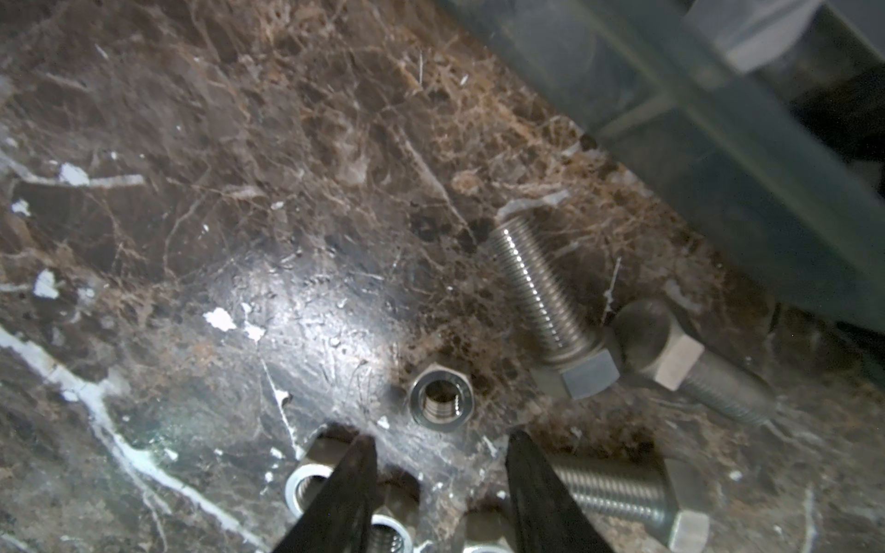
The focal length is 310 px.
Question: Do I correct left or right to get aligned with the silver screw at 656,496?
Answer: Right!

